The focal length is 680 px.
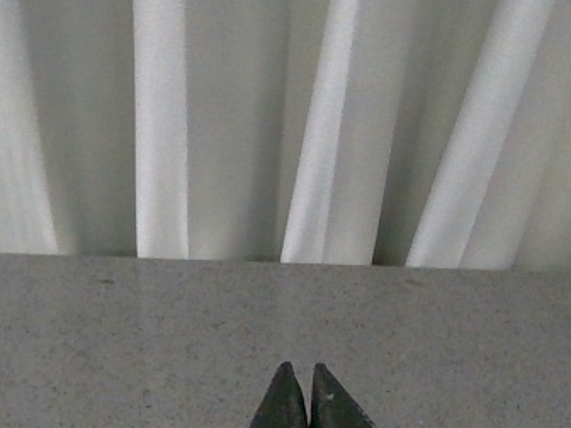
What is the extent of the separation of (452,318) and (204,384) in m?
0.223

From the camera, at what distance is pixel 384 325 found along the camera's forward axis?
0.564 meters

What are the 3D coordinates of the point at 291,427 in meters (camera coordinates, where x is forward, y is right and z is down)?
(0.081, 0.001, 0.026)

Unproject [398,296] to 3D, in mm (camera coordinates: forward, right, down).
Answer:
(602, 98, 73)

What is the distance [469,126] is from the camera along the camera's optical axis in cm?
56.4

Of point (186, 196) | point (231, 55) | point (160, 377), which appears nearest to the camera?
point (160, 377)

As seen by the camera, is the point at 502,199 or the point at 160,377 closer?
the point at 160,377

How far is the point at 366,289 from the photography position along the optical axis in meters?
0.607

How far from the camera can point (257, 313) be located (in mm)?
566

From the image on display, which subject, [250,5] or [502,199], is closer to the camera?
[250,5]

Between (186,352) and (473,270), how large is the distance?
0.945ft

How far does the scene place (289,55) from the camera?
0.551 m

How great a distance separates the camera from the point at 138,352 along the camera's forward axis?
51.2 cm

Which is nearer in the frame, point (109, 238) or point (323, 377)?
point (323, 377)

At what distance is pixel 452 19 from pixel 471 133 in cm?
9.1

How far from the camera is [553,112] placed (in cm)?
57.2

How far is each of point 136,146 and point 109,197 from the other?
8.3 centimetres

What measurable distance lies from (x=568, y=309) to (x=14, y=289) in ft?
1.578

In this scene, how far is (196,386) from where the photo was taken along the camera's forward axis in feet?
1.589

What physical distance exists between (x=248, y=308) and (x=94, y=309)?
0.130 meters

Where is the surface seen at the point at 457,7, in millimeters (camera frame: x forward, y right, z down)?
(548, 133, -160)

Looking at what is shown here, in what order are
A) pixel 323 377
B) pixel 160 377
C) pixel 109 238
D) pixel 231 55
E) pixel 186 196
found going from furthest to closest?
pixel 109 238 → pixel 186 196 → pixel 231 55 → pixel 160 377 → pixel 323 377

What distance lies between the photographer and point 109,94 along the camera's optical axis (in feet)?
1.873
